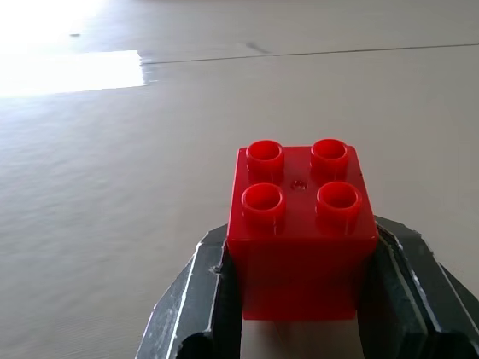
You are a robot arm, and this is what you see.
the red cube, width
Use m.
0.031
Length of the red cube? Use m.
0.046
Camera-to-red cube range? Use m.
0.072
